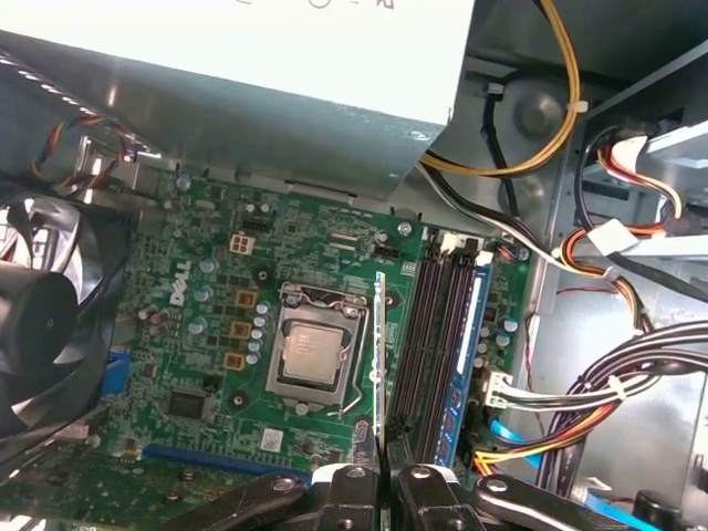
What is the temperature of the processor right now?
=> The photo can't show how hot or cold the processor is, so I can't tell.
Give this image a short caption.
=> Gripper working inside an open desktop computer
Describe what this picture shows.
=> A robot gripper holds a thin stick-like part, seen edge-on, above a green Dell motherboard inside an open computer case, with a black fan on the left and bundled cables on the right.
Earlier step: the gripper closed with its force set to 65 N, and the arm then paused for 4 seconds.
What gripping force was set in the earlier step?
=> The gripping force was set to 65 N.
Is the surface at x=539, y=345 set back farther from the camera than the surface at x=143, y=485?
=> Yes
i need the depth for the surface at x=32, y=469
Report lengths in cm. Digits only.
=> 21.0
